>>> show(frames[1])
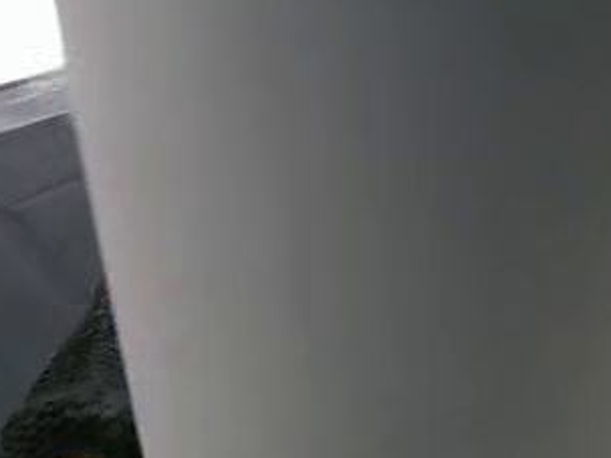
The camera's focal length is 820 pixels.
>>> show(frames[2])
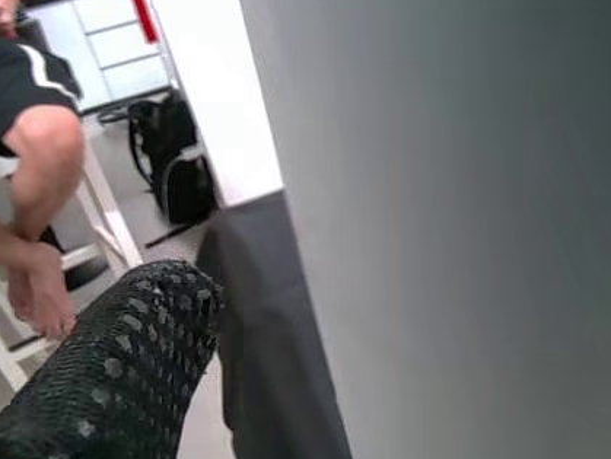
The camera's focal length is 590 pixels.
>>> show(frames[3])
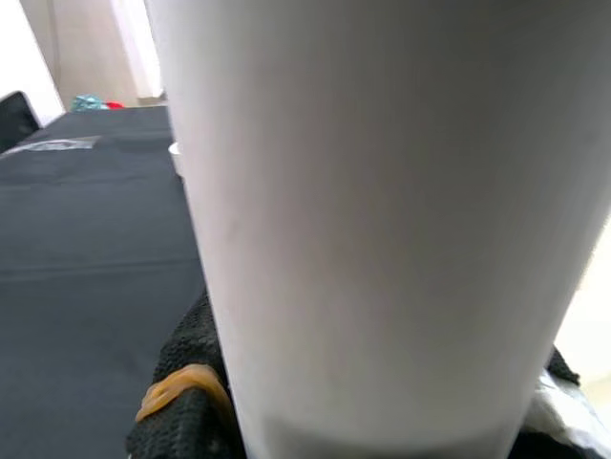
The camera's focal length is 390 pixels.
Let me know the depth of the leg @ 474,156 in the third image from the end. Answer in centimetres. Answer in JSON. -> {"answer_cm": 4.3}
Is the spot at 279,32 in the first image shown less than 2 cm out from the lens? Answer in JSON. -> {"answer": false}
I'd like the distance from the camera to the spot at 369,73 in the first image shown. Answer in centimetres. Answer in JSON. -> {"answer_cm": 4.2}
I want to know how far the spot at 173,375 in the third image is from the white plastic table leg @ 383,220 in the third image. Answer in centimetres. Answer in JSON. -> {"answer_cm": 4.2}
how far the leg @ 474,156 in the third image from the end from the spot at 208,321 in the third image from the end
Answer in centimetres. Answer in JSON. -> {"answer_cm": 2.1}
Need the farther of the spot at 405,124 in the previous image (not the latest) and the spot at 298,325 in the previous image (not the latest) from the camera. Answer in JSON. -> {"answer": "spot at 298,325 in the previous image (not the latest)"}
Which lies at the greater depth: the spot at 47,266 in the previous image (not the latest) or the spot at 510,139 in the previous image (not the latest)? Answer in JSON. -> {"answer": "spot at 47,266 in the previous image (not the latest)"}
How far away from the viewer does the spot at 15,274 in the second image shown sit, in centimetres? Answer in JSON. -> {"answer_cm": 109.3}
